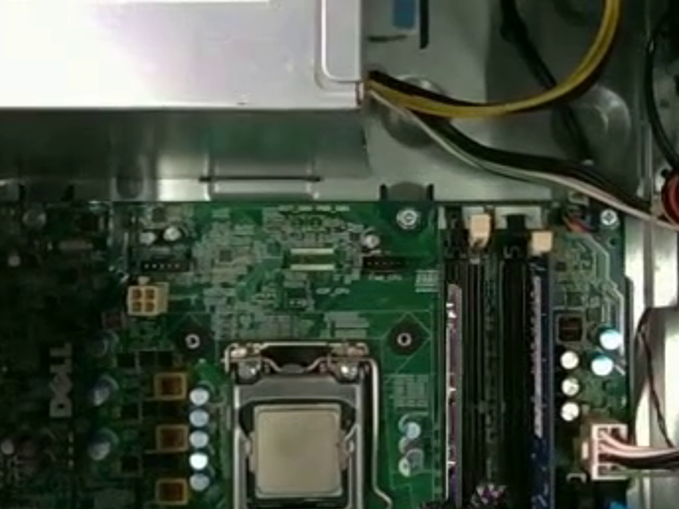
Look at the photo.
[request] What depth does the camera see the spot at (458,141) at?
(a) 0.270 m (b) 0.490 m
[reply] (a)
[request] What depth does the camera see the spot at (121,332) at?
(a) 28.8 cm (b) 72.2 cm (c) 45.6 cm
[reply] (a)
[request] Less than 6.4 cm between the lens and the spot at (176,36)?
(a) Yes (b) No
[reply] (b)
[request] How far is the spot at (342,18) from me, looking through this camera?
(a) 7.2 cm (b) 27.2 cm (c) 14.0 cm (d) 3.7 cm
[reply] (c)
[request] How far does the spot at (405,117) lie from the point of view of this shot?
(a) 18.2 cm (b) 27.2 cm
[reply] (b)
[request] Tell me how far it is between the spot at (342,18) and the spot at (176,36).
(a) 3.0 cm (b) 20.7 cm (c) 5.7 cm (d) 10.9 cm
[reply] (a)
